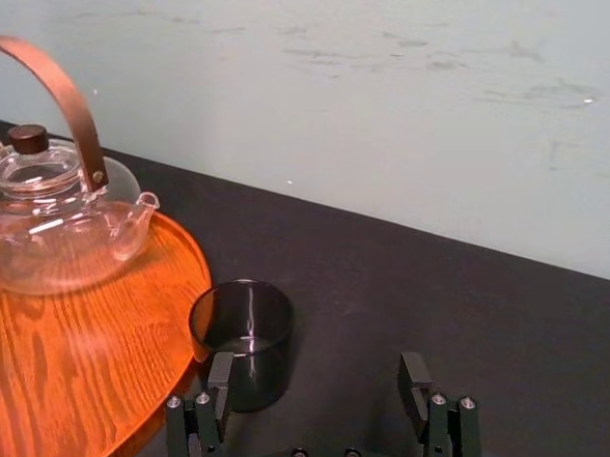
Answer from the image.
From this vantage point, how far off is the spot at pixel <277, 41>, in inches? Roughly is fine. approx. 16 in
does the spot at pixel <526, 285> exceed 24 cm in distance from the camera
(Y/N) Y
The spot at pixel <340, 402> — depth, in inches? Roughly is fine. approx. 10 in
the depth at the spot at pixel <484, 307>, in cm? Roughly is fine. approx. 35 cm
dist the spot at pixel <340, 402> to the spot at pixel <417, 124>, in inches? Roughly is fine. approx. 10 in
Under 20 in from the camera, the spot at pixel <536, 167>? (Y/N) Y
